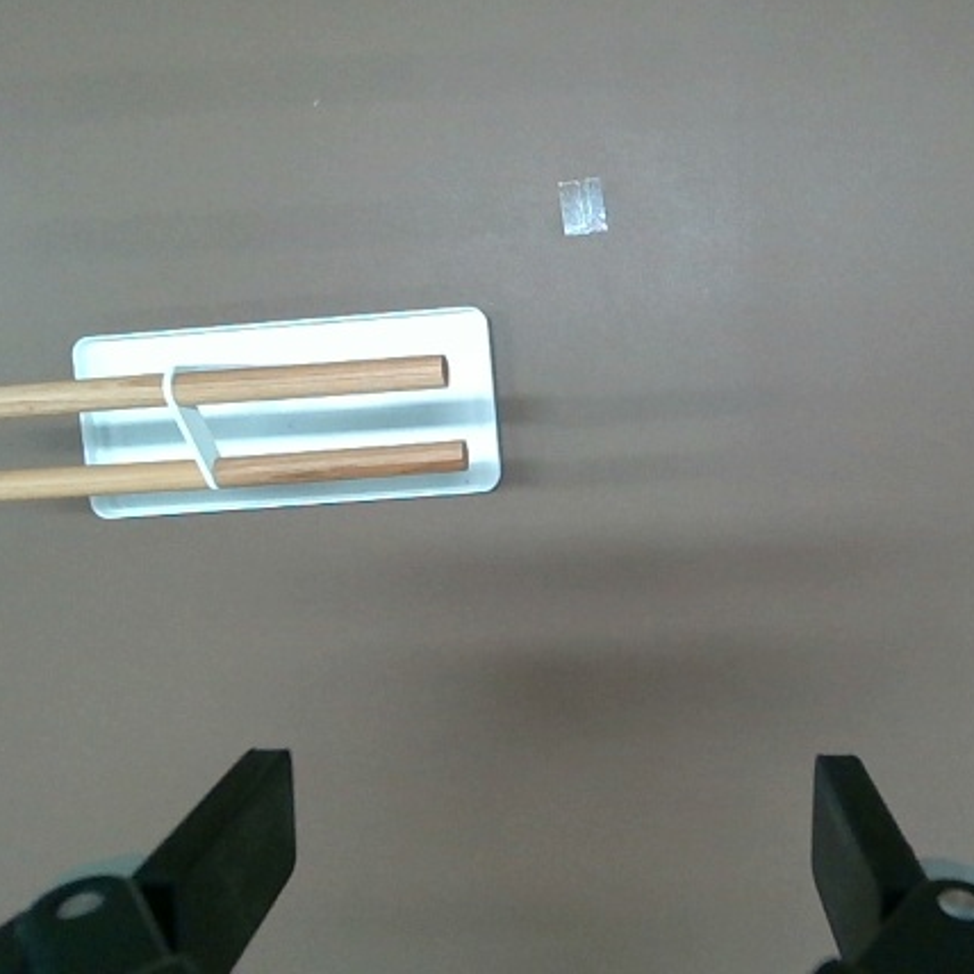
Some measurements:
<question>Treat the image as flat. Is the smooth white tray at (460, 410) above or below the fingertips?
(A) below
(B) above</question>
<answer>(B)</answer>
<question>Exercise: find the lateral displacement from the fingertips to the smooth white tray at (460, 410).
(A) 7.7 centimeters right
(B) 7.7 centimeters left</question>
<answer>(B)</answer>
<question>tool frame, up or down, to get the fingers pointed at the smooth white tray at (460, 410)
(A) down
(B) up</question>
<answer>(B)</answer>
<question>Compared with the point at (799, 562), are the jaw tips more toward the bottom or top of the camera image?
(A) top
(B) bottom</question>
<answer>(B)</answer>
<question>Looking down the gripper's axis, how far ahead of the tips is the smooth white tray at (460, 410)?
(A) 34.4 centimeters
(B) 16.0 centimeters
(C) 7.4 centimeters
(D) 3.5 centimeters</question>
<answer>(A)</answer>
